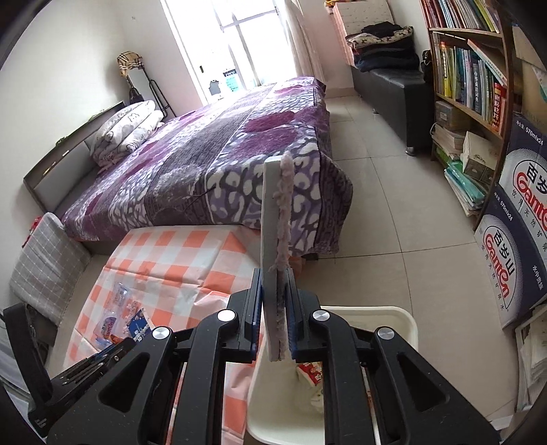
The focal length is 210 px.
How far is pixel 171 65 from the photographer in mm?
1847

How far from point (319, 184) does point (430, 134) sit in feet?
2.573

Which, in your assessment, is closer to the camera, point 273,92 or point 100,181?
point 273,92

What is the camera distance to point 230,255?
1.427ft

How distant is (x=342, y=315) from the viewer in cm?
28.7

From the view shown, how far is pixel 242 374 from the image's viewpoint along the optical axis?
24.2 cm

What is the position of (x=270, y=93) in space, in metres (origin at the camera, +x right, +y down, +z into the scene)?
(-0.021, -0.799, 1.119)

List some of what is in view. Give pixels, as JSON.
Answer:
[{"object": "white notched foam strip", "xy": [270, 219]}]

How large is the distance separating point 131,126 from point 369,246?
1.959 m

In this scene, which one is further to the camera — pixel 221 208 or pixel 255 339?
pixel 221 208

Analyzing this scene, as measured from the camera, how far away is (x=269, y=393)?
257 millimetres

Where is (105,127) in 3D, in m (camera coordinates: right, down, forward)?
(-1.428, -0.817, 1.214)

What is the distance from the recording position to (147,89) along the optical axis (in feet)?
6.377

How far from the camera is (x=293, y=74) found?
6.333 ft

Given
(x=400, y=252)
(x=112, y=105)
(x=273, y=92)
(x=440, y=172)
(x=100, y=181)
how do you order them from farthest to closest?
(x=112, y=105)
(x=100, y=181)
(x=273, y=92)
(x=440, y=172)
(x=400, y=252)

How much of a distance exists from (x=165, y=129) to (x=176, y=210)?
1.476 meters

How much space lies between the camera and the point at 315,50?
5.145ft

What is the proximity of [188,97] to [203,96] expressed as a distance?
0.203 metres
